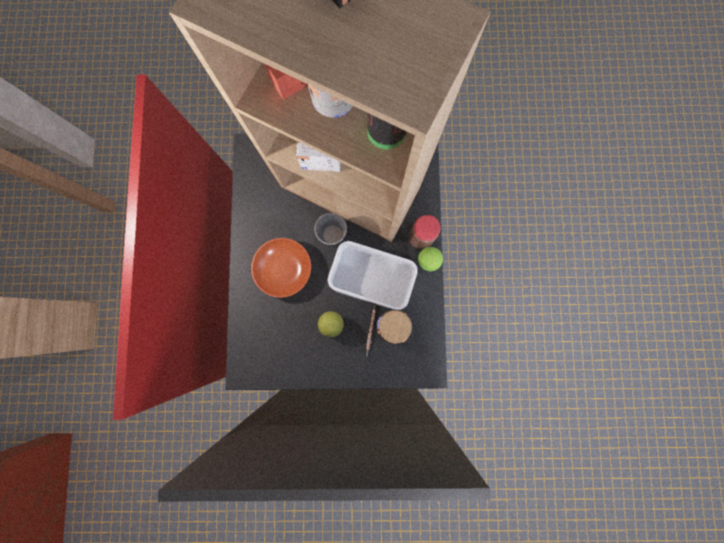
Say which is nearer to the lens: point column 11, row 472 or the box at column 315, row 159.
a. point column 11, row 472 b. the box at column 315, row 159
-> b. the box at column 315, row 159
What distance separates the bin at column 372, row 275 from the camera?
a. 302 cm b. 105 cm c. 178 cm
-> b. 105 cm
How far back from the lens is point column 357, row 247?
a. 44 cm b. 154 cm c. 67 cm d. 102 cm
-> d. 102 cm
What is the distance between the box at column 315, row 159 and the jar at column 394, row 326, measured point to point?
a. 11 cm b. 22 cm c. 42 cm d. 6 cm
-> c. 42 cm
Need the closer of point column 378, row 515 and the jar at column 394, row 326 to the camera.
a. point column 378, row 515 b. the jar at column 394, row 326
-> b. the jar at column 394, row 326
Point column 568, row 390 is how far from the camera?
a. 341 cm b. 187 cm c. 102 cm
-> b. 187 cm
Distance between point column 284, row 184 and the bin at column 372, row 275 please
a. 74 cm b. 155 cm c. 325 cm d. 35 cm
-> d. 35 cm
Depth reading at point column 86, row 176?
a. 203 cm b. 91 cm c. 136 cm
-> a. 203 cm
